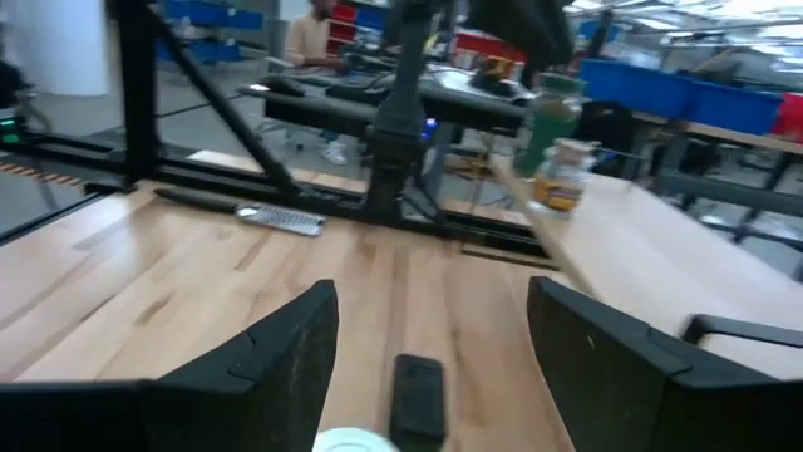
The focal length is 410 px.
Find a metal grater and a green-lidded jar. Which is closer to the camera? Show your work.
Metal grater: at (291, 220), depth: about 57.1 cm
Green-lidded jar: at (556, 106), depth: about 39.5 cm
Comparison: 39.5 < 57.1
Closer to the camera: green-lidded jar
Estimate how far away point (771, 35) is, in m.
3.214
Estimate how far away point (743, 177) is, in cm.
291.2
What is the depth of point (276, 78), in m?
0.970
